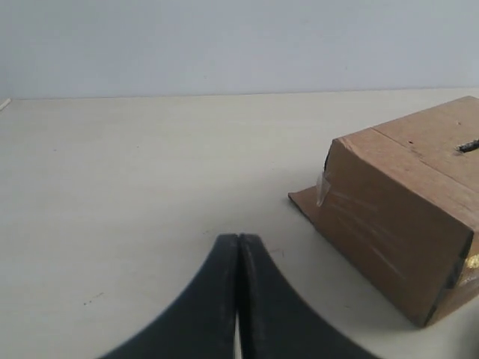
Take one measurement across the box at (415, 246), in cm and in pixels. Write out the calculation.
True span ≈ 16.8 cm
Opposite edges: (376, 125), (439, 319)
Span in pixels = sqrt((439 - 376)^2 + (319 - 125)^2) = 204 px
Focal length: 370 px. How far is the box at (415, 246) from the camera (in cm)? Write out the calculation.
Depth = focal length * true span / span in pixels = 370 * 16.8 / 204 = 30.5 cm
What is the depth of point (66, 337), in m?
0.288
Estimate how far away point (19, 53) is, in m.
0.621
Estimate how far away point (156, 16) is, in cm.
59.3
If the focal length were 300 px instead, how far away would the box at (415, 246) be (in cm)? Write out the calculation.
Depth = focal length * true span / span in pixels = 300 * 16.8 / 204 = 24.7 cm
